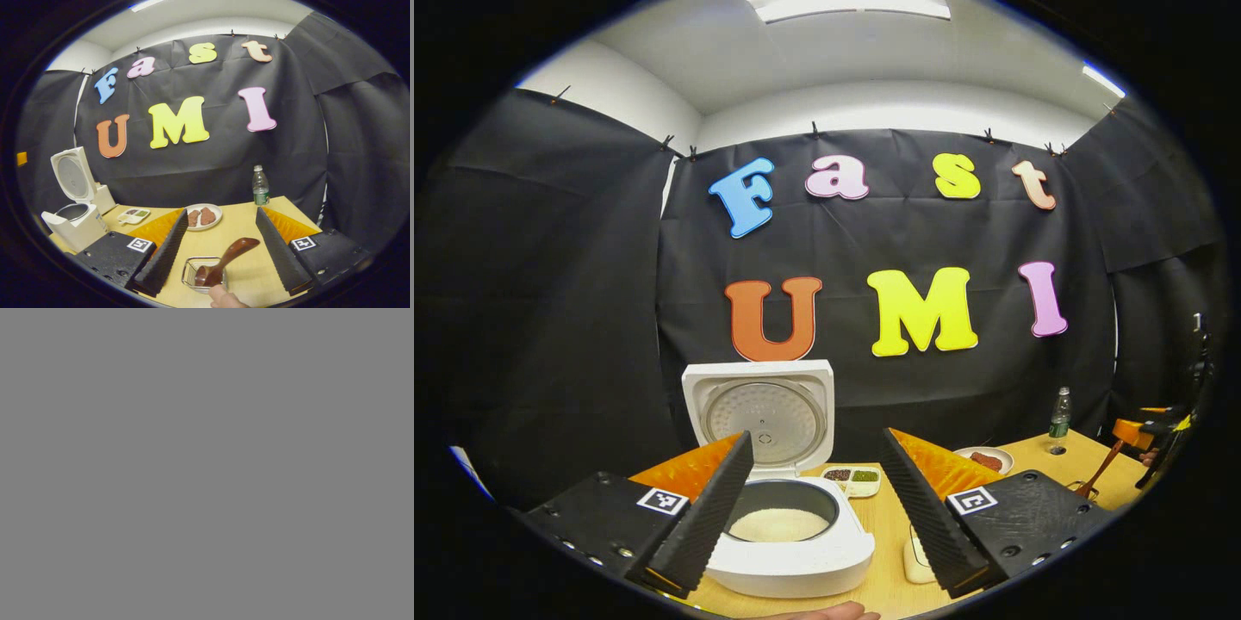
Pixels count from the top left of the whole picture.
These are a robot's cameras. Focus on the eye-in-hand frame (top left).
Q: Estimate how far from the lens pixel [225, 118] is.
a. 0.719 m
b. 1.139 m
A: a.
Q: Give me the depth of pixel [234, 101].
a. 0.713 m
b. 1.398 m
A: a.
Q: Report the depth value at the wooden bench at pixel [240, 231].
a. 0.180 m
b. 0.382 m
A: b.
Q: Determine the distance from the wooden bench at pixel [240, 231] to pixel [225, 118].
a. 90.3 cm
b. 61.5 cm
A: b.
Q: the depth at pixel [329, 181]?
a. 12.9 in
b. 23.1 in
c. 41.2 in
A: b.
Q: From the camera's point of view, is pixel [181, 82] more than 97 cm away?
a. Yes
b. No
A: b.
